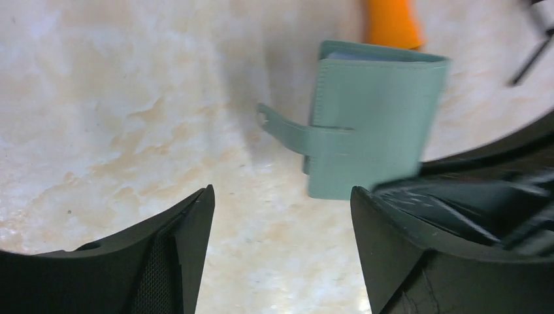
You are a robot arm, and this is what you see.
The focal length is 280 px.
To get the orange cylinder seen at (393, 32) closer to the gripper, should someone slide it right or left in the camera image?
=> left
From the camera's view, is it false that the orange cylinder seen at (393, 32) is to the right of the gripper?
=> no
